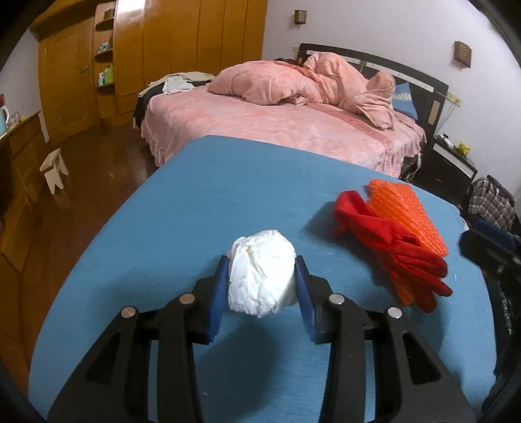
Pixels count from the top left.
The blue table cover has a depth from the camera of 0.242 m.
The crumpled white paper ball has a depth from the camera of 0.099 m.
The red cloth has a depth from the camera of 0.156 m.
The span of the crumpled white paper ball from edge to edge is 0.036 m.
The distance of the red cloth at (384, 241) from the blue table cover at (195, 195) is about 0.218 m.
